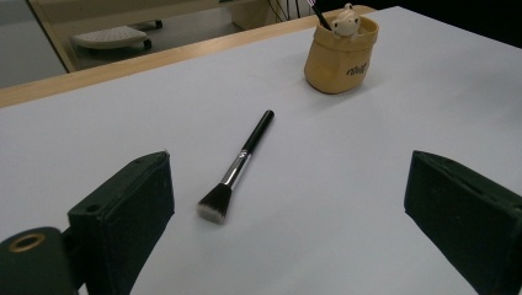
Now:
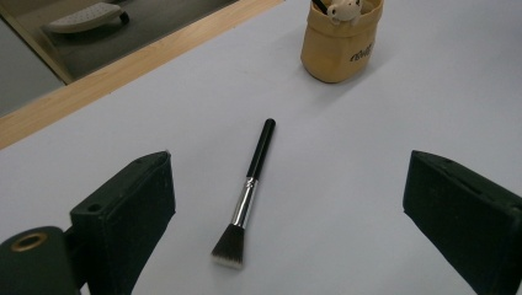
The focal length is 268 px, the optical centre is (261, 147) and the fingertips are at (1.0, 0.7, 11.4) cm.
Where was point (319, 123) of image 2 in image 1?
[313, 121]
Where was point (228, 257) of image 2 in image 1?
[213, 207]
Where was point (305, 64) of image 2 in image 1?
[307, 75]
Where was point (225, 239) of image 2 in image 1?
[214, 193]
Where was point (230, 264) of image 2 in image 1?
[214, 213]
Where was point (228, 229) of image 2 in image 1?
[217, 187]
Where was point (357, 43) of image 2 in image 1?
[354, 59]
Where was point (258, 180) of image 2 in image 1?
[251, 154]
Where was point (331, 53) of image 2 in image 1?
[330, 64]
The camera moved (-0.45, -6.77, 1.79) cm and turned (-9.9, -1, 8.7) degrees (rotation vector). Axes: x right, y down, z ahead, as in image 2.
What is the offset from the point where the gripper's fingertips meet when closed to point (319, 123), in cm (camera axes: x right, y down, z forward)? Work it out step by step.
Same point in image 1: (313, 121)
Lens distortion: small
Corrected for the turn = (313, 121) rotated by (9.9, 1, -8.7) degrees = (311, 65)
Disparity in y = 65 - 123 = -58 px
Pixels from centre = 65 - 147 = -82 px
Depth = (focal length × move down - pixels from centre × move ahead) / disparity = (268 × (-6.77) - (-82) × 1.79) / (-58) = (-1814.36 - (-146.78)) / (-58) = -1667.58 / (-58) = 28.8 cm
Right of the camera = (x - centre x) × depth / focal length = (319 - 261) × 28.8 / 268 = 6.2 cm
Down from the camera = (y - centre y) × depth / focal length = (123 - 147) × 28.8 / 268 = -2.6 cm
Offset = (right, down, depth) - fingertips = (6.2, -2.6, 28.8) - (1.0, 0.7, 11.4) = (5.2, -3.3, 17.4) cm
Between the fingers? no
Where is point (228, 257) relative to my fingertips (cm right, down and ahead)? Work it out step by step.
Same point in image 1: (213, 207)
Lens distortion: small
Corrected for the turn = (213, 207) rotated by (9.9, 1, -8.7) degrees = (225, 166)
Disparity in y = 166 - 257 = -91 px
Pixels from centre = 166 - 147 = 19 px
Depth = (focal length × move down - pixels from centre × move ahead) / disparity = (268 × (-6.77) - 19 × 1.79) / (-91) = (-1814.36 - 34.01) / (-91) = -1848.37 / (-91) = 20.3 cm
Right of the camera = (x - centre x) × depth / focal length = (228 - 261) × 20.3 / 268 = -2.5 cm
Down from the camera = (y - centre y) × depth / focal length = (257 - 147) × 20.3 / 268 = 8.3 cm
Offset = (right, down, depth) - fingertips = (-2.5, 8.3, 20.3) - (1.0, 0.7, 11.4) = (-3.5, 7.6, 8.9) cm
Between the fingers? no
